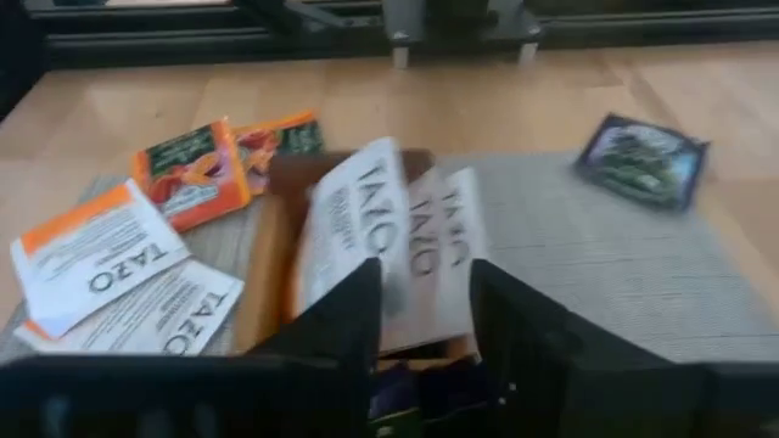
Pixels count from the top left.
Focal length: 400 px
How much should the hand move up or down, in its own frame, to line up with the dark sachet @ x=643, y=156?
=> up 3 mm
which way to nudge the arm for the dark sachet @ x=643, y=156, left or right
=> right
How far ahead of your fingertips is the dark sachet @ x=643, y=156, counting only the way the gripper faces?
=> 153 mm
